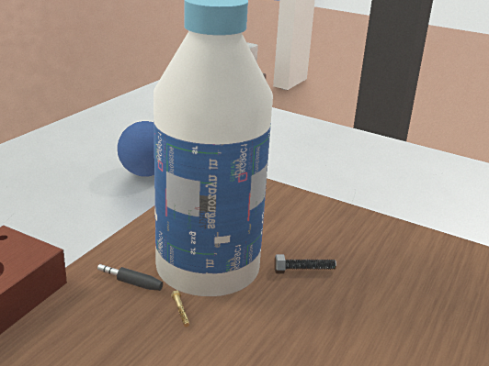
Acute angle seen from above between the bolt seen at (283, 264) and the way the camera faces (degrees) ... 84
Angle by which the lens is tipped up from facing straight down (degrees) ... 61
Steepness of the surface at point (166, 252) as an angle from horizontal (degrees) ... 90
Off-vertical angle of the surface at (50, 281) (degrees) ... 0
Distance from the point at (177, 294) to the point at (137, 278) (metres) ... 0.024
